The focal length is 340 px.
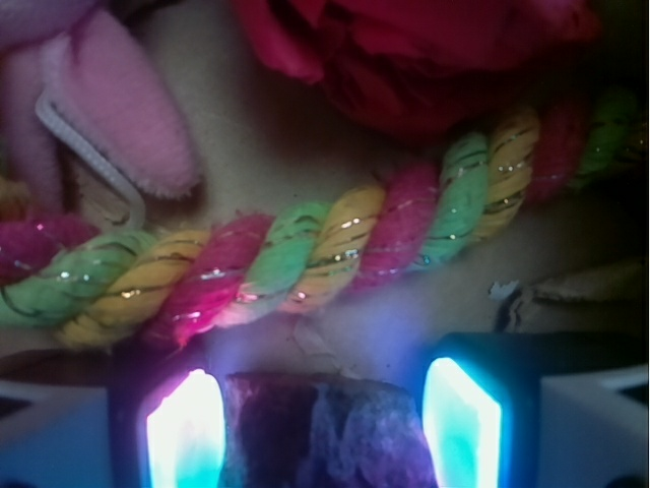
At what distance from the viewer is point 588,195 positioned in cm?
6.9

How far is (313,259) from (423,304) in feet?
0.092

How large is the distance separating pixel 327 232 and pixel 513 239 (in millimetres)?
42

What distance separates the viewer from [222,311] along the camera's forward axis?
0.157 feet

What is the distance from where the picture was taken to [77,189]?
53 mm

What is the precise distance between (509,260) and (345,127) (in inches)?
1.68

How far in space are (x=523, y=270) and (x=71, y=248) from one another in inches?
3.13

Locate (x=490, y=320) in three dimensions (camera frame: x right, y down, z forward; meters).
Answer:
(0.037, 0.015, 0.067)

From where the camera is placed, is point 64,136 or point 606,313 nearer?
point 64,136

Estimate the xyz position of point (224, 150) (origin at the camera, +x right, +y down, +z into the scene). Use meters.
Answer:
(-0.015, -0.018, 0.060)

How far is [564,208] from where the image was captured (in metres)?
0.069

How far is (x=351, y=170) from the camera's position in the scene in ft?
0.207

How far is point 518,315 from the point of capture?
0.066 metres

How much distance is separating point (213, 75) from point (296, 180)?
0.080ft

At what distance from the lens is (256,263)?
0.159 ft

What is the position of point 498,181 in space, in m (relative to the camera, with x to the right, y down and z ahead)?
(0.030, -0.011, 0.052)

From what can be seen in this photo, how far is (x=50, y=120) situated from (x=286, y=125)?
0.037 metres

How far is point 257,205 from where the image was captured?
0.199 feet

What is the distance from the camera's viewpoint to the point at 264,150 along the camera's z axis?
0.061m

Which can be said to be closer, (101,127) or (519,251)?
(101,127)
